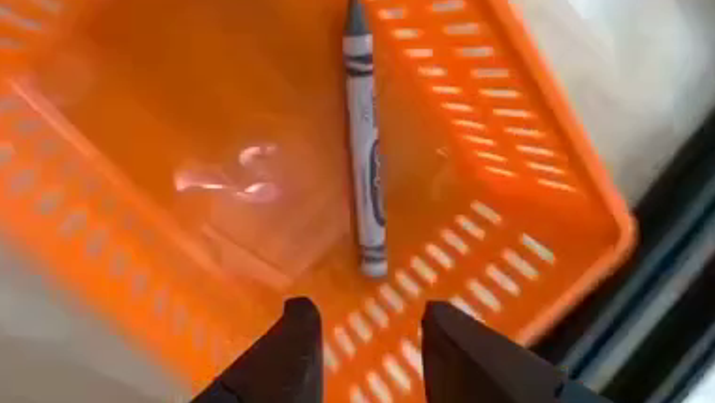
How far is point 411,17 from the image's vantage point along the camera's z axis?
0.563 feet

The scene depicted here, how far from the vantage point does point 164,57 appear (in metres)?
0.171

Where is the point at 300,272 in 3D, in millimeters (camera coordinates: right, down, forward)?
(-20, 24, 206)

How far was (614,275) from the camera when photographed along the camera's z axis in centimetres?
24.1

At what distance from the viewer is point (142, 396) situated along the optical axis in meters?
0.201

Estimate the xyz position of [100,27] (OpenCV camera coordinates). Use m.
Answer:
(-0.070, -0.047, 0.162)

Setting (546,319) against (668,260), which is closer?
(546,319)

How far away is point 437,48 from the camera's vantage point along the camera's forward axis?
174mm

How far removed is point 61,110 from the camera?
0.539 feet

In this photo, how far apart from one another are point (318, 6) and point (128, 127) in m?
0.066

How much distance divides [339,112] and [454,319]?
0.360 ft

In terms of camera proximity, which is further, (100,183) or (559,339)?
(559,339)

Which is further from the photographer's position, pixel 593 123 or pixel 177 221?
pixel 593 123

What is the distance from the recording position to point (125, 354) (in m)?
0.195

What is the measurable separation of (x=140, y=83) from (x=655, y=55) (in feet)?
0.603

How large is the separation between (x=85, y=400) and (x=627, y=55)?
0.225 metres

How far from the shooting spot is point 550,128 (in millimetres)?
164
